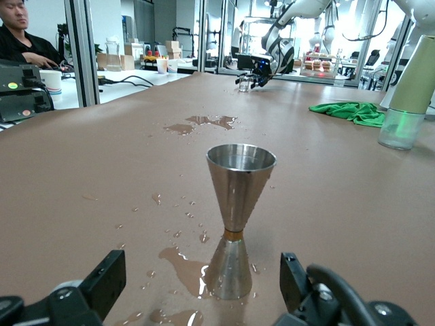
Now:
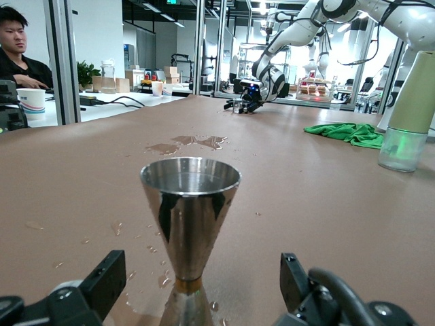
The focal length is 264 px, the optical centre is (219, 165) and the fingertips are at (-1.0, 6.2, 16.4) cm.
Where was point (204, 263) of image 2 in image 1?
[246, 220]
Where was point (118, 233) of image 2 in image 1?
[159, 203]
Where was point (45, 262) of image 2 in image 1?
[108, 225]
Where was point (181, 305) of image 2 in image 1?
[229, 249]
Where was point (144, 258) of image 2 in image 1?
[185, 221]
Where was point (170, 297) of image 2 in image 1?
[219, 245]
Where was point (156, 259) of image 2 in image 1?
[195, 222]
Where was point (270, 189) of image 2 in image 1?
[281, 166]
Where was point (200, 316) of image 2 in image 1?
[241, 257]
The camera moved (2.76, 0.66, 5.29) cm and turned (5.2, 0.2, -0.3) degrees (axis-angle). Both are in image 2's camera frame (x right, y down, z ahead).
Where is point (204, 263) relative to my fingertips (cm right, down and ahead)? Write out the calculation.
Match in image 1: (246, 220)
Lens distortion: small
Corrected for the turn = (246, 220) rotated by (-5.2, -0.2, 0.3) degrees = (245, 246)
Parallax in x = 245 - 204 = 41 px
Pixels from centre = 245 - 219 = 26 px
Depth = (focal length * move right - pixels from centre * move ahead) / parallax = (264 * 2.76 - 26 * 5.29) / 41 = (728.64 - 137.54) / 41 = 591.1 / 41 = 14.4 cm
Right of the camera = (x - centre x) * depth / focal length = (204 - 219) * 14.4 / 264 = -0.8 cm
Down from the camera = (y - centre y) * depth / focal length = (263 - 165) * 14.4 / 264 = 5.3 cm
From the fingertips = (right, down, depth) - fingertips = (-0.8, 5.3, 14.4) - (-1.0, 6.2, 16.4) = (0.2, -0.9, -2.0) cm
Between the fingers? maybe
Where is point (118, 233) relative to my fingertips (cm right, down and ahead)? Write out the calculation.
Match in image 1: (159, 203)
Lens distortion: small
Corrected for the turn = (159, 203) rotated by (-5.2, -0.2, 0.3) degrees = (157, 228)
Parallax in x = 157 - 118 = 39 px
Pixels from centre = 157 - 219 = -62 px
Depth = (focal length * move right - pixels from centre * move ahead) / parallax = (264 * 2.76 - (-62) * 5.29) / 39 = (728.64 - (-327.98)) / 39 = 1056.62 / 39 = 27.1 cm
Right of the camera = (x - centre x) * depth / focal length = (118 - 219) * 27.1 / 264 = -10.4 cm
Down from the camera = (y - centre y) * depth / focal length = (233 - 165) * 27.1 / 264 = 7.0 cm
From the fingertips = (right, down, depth) - fingertips = (-10.4, 7.0, 27.1) - (-1.0, 6.2, 16.4) = (-9.4, 0.8, 10.7) cm
Between the fingers? no
